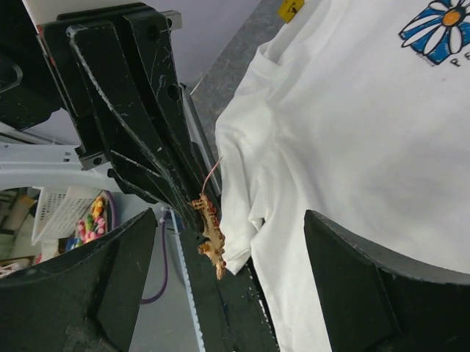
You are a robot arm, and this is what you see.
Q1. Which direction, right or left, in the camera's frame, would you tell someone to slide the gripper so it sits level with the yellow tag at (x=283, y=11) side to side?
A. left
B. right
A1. B

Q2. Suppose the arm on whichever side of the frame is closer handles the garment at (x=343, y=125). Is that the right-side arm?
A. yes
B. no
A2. A

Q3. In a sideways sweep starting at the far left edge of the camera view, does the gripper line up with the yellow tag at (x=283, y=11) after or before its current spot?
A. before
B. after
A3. B

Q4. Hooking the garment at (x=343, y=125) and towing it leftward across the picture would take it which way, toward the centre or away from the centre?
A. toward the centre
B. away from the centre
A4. A

